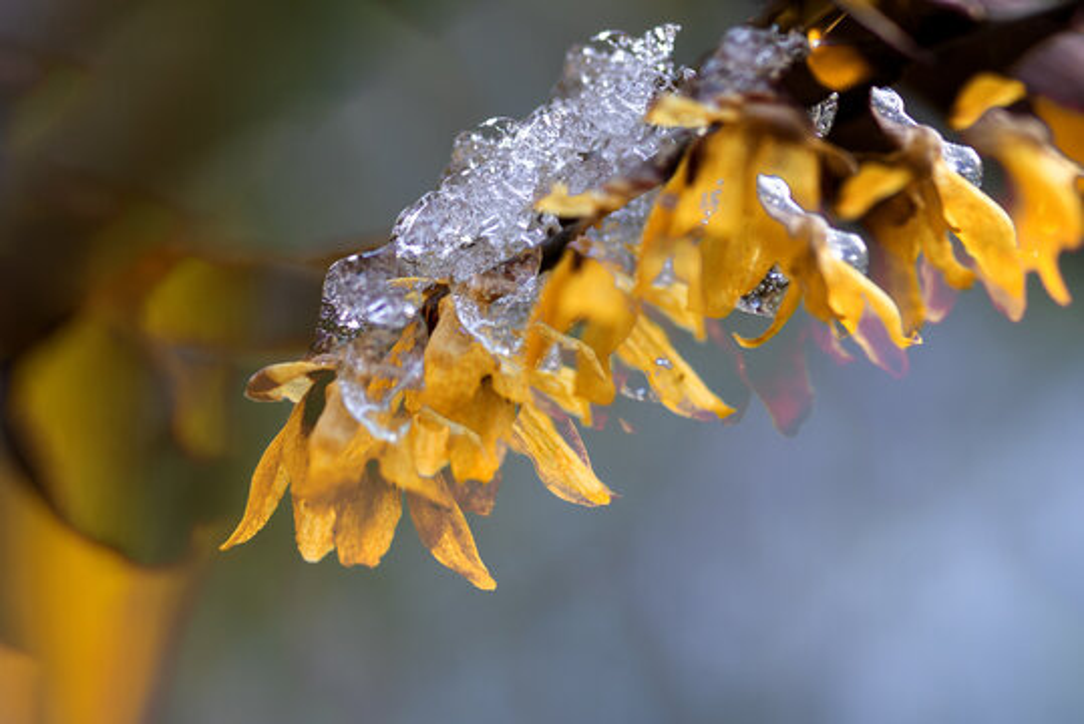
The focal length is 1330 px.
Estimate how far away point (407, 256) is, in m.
0.10
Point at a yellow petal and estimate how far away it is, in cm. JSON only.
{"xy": [1044, 206], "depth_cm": 8.3}
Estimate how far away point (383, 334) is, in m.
0.10
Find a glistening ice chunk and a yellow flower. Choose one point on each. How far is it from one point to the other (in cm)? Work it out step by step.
Glistening ice chunk: at (542, 157), depth ≈ 10.0 cm
Yellow flower: at (413, 459), depth ≈ 9.5 cm
Difference in the image plane ≈ 2.4 cm
Depth difference = 10.0 − 9.5 = 0.5 cm
Distance = √(difference in the image plane² + depth difference²) = √(2.4² + 0.5²) = 2.5 cm
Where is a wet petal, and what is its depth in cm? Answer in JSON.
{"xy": [984, 236], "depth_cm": 8.9}
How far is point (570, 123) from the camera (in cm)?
9.9
